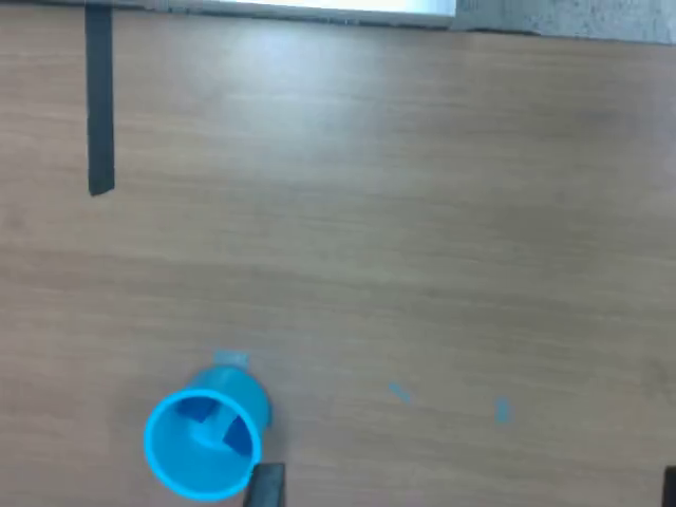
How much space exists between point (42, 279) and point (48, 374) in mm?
94

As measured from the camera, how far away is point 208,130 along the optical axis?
1.820 feet

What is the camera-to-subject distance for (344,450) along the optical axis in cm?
60.8

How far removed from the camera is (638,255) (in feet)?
1.780

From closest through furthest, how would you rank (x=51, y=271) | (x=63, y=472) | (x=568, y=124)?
(x=568, y=124), (x=51, y=271), (x=63, y=472)

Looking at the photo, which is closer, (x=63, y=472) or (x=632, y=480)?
(x=632, y=480)

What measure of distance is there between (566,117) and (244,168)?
27.0cm

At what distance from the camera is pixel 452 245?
55.6 cm

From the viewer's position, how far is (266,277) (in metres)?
0.578

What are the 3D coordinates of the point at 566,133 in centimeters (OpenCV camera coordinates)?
(18.6, -9.9, 52.7)

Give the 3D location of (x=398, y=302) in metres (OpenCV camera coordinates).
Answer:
(0.055, 0.042, 0.572)

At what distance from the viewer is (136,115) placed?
0.558m

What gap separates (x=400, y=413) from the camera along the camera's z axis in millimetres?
595

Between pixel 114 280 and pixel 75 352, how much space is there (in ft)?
0.272

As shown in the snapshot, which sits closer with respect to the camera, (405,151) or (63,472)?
(405,151)

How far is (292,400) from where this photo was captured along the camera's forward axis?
1.976ft

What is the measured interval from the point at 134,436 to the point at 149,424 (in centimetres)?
10.3

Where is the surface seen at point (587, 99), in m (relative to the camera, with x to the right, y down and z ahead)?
(0.200, -0.124, 0.520)

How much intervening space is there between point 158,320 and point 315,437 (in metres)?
0.182

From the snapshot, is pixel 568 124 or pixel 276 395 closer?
pixel 568 124

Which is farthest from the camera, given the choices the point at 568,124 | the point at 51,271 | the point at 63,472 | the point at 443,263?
the point at 63,472

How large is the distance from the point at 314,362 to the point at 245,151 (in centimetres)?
20.0

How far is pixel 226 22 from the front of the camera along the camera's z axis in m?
0.534
